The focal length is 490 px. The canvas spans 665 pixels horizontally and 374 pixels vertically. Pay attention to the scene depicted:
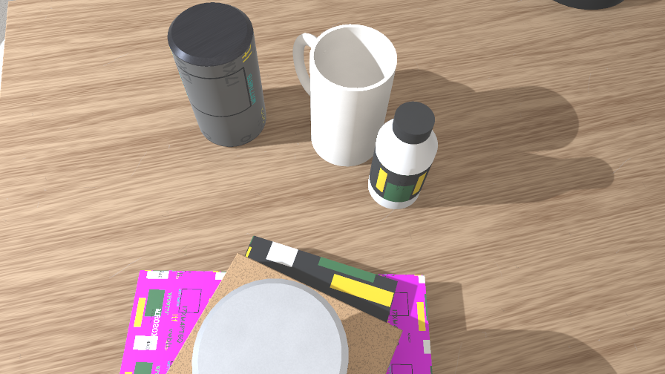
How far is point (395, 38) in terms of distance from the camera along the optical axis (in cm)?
54.4

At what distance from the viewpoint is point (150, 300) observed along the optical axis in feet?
1.25

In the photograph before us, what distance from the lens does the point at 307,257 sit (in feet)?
1.28

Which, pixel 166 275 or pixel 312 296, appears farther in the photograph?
pixel 166 275

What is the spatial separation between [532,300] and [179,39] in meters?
0.35

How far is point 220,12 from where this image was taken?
0.39 meters

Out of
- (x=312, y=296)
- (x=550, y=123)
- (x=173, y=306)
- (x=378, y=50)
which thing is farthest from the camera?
(x=550, y=123)

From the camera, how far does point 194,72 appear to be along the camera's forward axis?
1.232 ft

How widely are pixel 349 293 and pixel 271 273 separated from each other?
0.06 metres

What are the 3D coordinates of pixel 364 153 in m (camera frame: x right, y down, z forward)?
(0.029, -0.031, 0.452)

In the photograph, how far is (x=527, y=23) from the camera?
56.0 cm

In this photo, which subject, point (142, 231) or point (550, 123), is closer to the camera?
point (142, 231)

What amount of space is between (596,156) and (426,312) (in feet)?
0.81

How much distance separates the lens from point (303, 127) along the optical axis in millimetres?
486

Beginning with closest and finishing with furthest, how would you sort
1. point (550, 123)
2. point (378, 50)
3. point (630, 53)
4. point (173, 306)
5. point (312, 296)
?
point (312, 296), point (173, 306), point (378, 50), point (550, 123), point (630, 53)

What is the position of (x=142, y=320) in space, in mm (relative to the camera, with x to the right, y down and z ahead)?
(-145, 101, 373)

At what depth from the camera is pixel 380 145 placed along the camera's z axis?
15.21 inches

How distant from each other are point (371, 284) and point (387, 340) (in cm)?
5.2

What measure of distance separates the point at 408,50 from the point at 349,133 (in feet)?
0.56

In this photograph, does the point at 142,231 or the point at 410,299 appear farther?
the point at 142,231

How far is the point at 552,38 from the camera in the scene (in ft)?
1.81

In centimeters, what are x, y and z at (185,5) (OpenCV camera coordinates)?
(-16.6, -20.6, 55.7)
